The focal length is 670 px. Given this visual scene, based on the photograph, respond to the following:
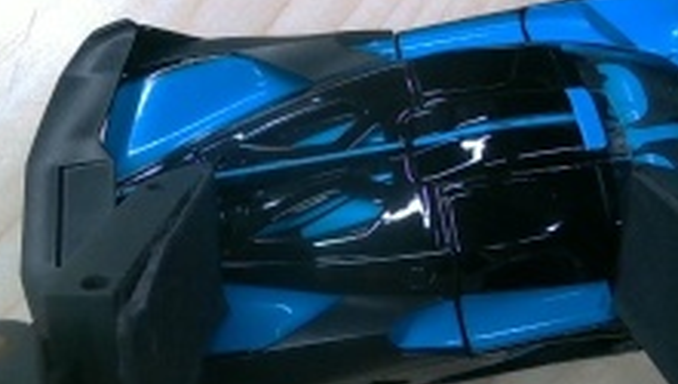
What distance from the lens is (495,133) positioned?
0.11 meters

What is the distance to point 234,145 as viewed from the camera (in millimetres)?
103

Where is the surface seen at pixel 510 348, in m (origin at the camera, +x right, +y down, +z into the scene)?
(0.027, 0.025, 0.106)

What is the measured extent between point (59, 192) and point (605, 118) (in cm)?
8.7

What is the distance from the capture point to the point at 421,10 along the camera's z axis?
0.16m

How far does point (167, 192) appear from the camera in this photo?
8.4 cm

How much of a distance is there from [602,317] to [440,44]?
0.05m

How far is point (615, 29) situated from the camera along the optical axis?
4.89 inches

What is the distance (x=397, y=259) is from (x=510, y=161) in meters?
0.02

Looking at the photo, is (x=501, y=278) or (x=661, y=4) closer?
(x=501, y=278)

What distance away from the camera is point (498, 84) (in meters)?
0.11

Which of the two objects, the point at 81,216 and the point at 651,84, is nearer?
the point at 81,216

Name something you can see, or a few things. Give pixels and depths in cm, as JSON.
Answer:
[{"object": "blue toy car", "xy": [458, 201], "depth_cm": 10.6}]

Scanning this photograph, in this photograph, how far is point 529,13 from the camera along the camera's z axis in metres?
0.13

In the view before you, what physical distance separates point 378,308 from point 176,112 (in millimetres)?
45

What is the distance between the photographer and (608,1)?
0.416ft

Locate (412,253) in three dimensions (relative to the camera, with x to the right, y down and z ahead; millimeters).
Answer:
(12, 10, 105)

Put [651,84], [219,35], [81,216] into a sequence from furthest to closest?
1. [219,35]
2. [651,84]
3. [81,216]
